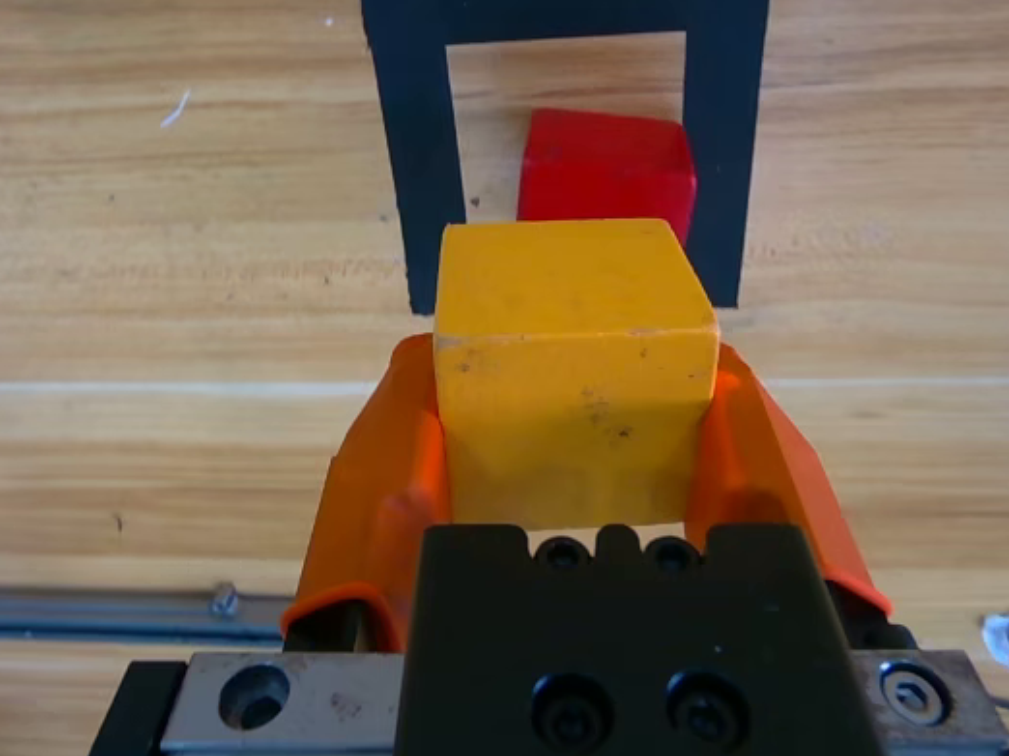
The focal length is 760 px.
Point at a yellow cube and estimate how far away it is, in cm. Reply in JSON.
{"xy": [575, 366], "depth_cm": 11.9}
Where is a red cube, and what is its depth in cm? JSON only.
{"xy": [607, 173], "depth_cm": 17.1}
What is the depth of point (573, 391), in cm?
12.1
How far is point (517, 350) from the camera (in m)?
0.117
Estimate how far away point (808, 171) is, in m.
0.209
